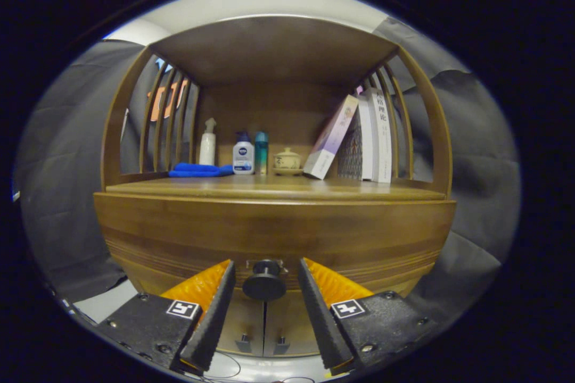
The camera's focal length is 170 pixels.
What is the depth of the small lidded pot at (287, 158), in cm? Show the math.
Real size: about 6.8 cm
Edges: (273, 161), (300, 161)
Size in the image = 300 - 273 = 27 px
Depth = focal length * real size / size in the image = 170 * 6.8 / 27 = 42.8 cm
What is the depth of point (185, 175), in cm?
36.5
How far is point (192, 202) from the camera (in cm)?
15.7
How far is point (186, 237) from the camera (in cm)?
16.2
